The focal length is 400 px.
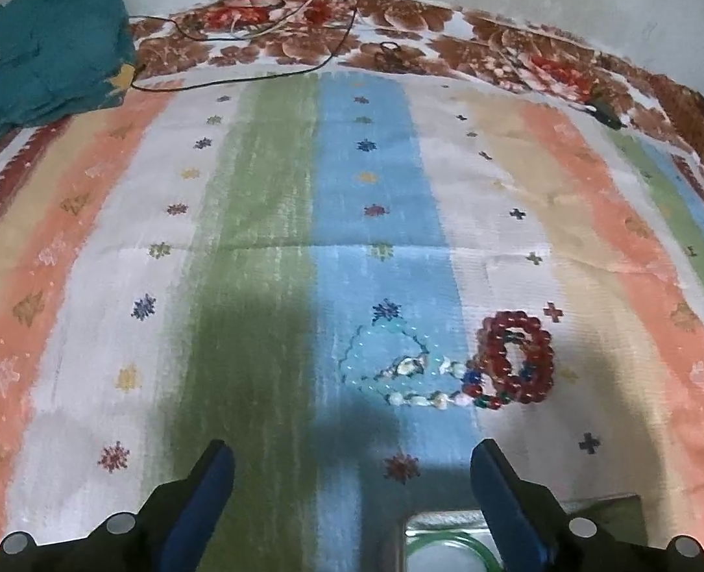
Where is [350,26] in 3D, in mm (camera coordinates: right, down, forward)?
(-4, -527, 683)

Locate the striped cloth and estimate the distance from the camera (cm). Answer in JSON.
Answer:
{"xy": [248, 256], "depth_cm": 31.5}

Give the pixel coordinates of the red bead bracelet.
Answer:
(516, 360)

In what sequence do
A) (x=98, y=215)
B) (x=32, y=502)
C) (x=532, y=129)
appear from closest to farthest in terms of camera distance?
(x=32, y=502) < (x=98, y=215) < (x=532, y=129)

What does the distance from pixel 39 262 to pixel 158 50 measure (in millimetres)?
535

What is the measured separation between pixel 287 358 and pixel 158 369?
9.0cm

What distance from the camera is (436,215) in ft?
1.190

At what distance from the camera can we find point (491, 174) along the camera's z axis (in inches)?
16.54

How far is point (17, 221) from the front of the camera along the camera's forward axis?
0.334 m

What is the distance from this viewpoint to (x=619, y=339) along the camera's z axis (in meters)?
0.292

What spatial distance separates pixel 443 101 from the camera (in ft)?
1.763

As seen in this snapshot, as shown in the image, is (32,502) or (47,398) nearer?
(32,502)

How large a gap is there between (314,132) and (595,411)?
0.402 meters

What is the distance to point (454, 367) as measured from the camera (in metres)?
0.267

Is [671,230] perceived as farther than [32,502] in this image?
Yes

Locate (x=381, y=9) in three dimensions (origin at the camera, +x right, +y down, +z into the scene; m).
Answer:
(0.062, -0.598, 0.703)

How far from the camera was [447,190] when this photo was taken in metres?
0.390

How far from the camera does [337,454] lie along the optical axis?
222 mm

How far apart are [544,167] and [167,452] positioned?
502 millimetres
